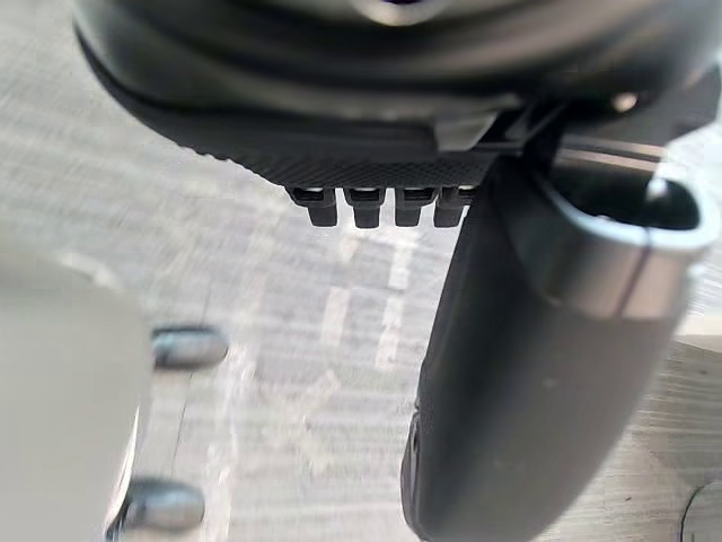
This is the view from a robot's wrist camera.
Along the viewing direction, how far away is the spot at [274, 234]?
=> Around 59 centimeters.
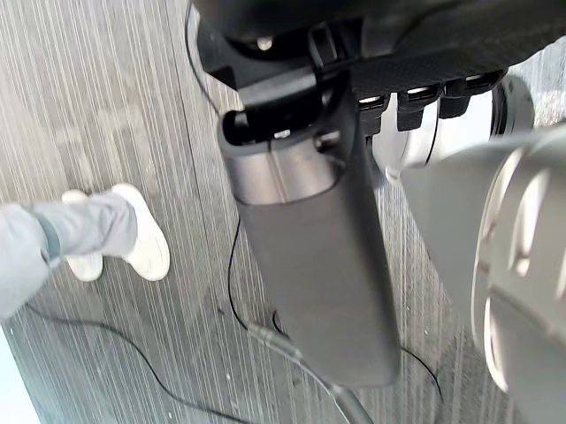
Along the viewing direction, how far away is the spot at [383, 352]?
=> Around 7 centimeters.
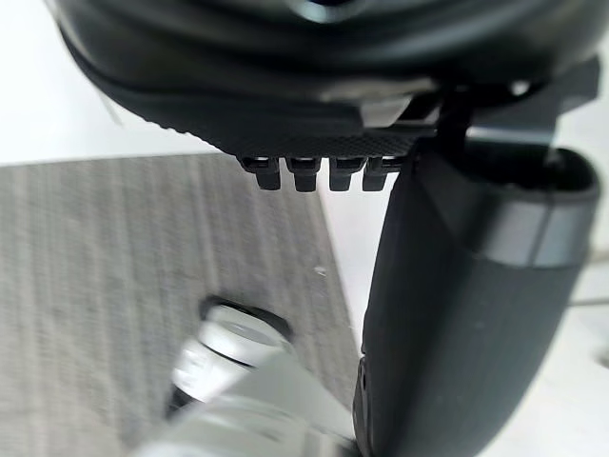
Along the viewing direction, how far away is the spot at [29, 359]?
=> Around 52 centimeters.
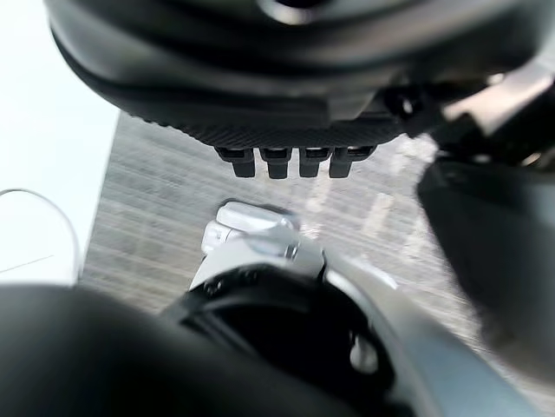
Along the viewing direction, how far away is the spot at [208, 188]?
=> Around 62 centimeters.
